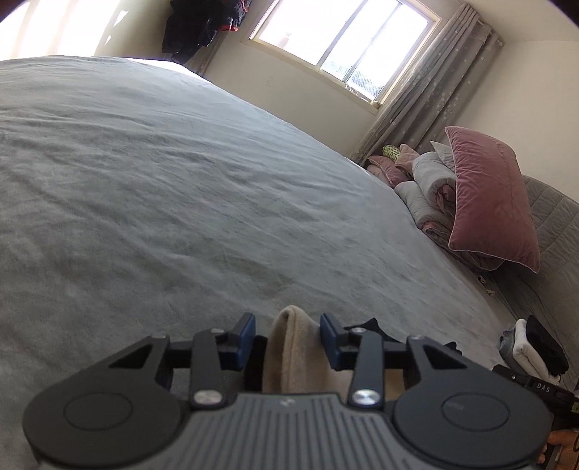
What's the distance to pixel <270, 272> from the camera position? 24.5 centimetres.
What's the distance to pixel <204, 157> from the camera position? 36.9 centimetres.
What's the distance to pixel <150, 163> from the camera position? 27.7 centimetres.
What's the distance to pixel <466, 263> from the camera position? 97.2 centimetres.
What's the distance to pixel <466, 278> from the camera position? 77.3 centimetres.
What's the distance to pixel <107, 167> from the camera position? 22.3 centimetres.
